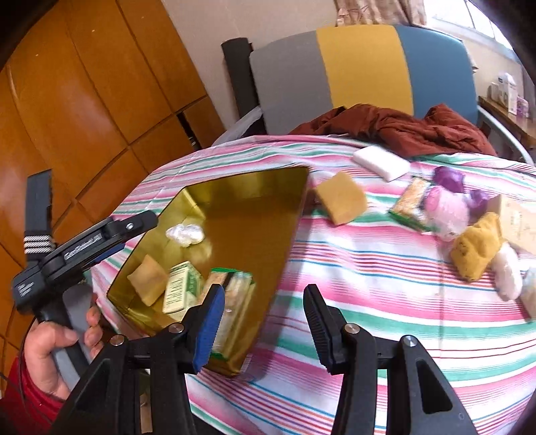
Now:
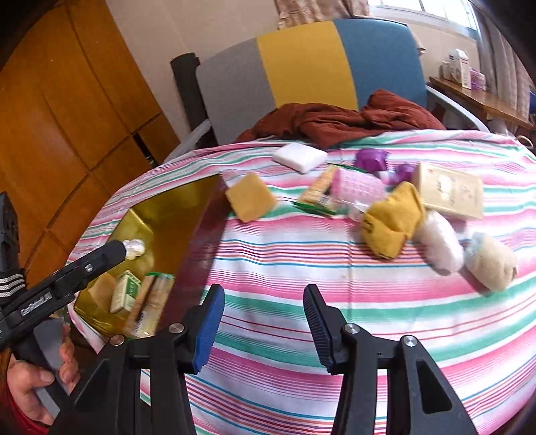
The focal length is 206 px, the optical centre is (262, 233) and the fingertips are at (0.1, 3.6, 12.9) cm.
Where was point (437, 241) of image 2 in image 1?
[505, 269]
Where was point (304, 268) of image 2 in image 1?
[401, 282]
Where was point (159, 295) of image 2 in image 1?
[235, 298]
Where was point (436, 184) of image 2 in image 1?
[510, 217]
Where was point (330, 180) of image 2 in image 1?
[422, 195]
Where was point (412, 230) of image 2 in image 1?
[492, 257]
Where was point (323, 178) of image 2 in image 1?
[413, 190]
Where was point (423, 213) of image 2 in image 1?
[501, 244]
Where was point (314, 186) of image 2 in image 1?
[406, 197]
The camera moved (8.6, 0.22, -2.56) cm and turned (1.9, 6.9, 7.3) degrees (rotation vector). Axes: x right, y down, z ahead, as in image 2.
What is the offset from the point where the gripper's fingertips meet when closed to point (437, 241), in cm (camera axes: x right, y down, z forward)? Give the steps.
In image 1: (505, 269)
Lens distortion: too large to triangulate
Estimated depth ≈ 15.4 cm
Right of the camera ≈ 17.8 cm
Down from the camera ≈ 0.8 cm
From the fingertips = (right, down, depth) - fingertips = (17.8, 0.8, 15.4) - (0.1, 3.6, 12.9) = (17.7, -2.8, 2.5) cm
Between the fingers? no
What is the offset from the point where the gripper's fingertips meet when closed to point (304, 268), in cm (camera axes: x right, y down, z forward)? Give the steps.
In image 1: (401, 282)
Lens distortion: too large to triangulate
Estimated depth ≈ 21.5 cm
Right of the camera = (x - centre x) * depth / focal length = (304 - 262) * 21.5 / 206 = 4.4 cm
Down from the camera = (y - centre y) * depth / focal length = (268 - 233) * 21.5 / 206 = 3.7 cm
From the fingertips = (right, down, depth) - fingertips = (4.4, 3.7, 21.5) - (0.1, 3.6, 12.9) = (4.3, 0.1, 8.6) cm
Between the fingers? no
